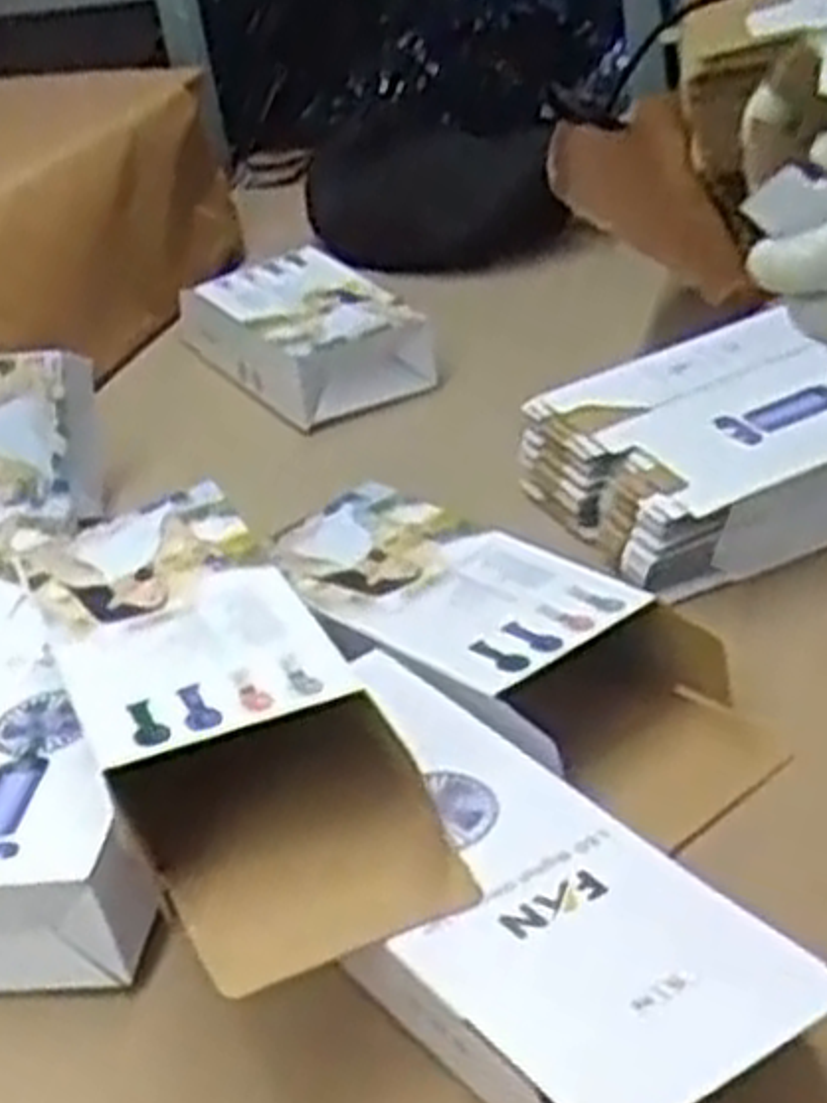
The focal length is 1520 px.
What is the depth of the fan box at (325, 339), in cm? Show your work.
Edge pixels: (182, 298), (440, 379)
Real size ≈ 18.9 cm
Apparent size = sqrt((440 - 182)^2 + (379 - 298)^2) = 270 px
Depth = focal length * real size / apparent size = 1520 * 18.9 / 270 = 106.4 cm
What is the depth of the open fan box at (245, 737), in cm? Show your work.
Edge pixels: (122, 514), (342, 957)
Real size ≈ 18.9 cm
Apparent size = sqrt((342 - 122)^2 + (957 - 514)^2) = 495 px
Depth = focal length * real size / apparent size = 1520 * 18.9 / 495 = 58.0 cm
